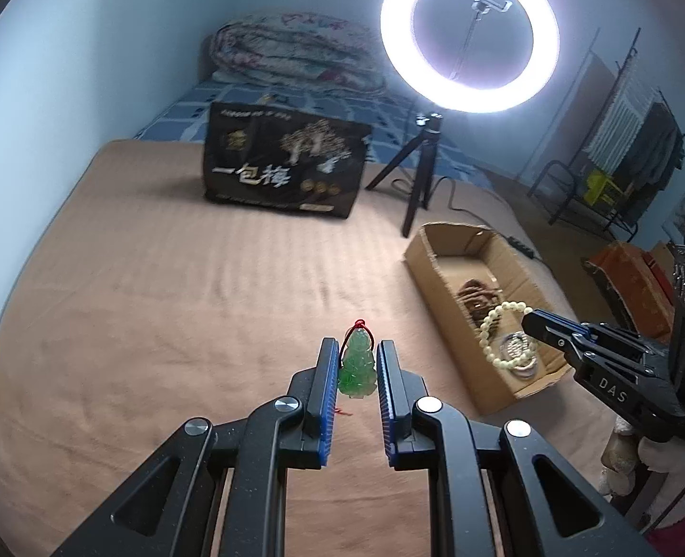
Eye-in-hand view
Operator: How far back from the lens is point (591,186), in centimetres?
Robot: 152.2 centimetres
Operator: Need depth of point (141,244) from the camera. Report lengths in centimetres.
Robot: 31.8 centimetres
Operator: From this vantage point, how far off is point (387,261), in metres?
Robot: 0.417 metres
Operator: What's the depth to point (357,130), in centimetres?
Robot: 37.3 centimetres
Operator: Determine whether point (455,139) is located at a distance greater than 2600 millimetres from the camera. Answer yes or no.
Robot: no
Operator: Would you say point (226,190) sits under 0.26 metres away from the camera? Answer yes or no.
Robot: no
